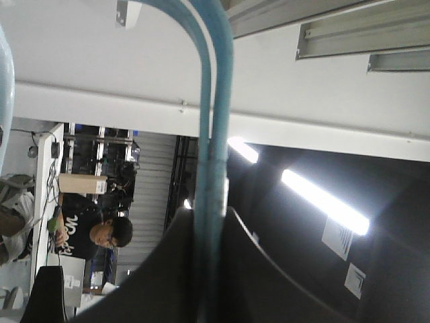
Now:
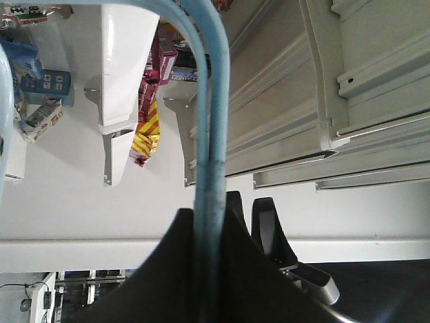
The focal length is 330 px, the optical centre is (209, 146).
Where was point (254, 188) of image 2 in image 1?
[296, 58]
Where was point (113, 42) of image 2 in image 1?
out of view
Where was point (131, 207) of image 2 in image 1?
[146, 63]
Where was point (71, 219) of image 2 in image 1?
[77, 66]
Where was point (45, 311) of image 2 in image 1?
[53, 159]
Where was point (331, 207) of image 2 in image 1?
[372, 95]
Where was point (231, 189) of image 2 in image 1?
[265, 58]
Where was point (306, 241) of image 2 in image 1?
[334, 129]
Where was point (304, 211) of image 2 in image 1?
[341, 96]
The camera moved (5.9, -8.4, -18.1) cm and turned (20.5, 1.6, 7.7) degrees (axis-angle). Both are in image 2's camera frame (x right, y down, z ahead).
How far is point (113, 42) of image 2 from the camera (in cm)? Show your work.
In image 1: out of view, so can't triangulate
Depth by eye ≈ 20.0 cm
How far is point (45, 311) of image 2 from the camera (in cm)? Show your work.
In image 1: (53, 159)
Lens distortion: small
With the camera's turn undone = (53, 159) rotated by (-20.5, -1.6, -7.7) degrees = (38, 310)
Parallax in x = 38 − 45 = -7 px, too small to triangulate
Depth by eye ≈ 165.0 cm
